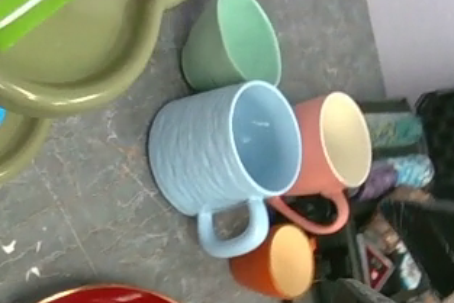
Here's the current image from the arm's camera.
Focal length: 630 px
<question>Is the blue mug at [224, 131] too wide to fit in a gripper that opens to 2 inches? Answer yes or no.</question>
<answer>Yes.</answer>
<question>how far and which way, in camera directions (left/right, up/down, forward/back), is the orange cup at [274, 268] from the blue mug at [224, 131]? [inches]</question>
<answer>1.9 inches to the right; 4.2 inches down; 2.5 inches forward.</answer>
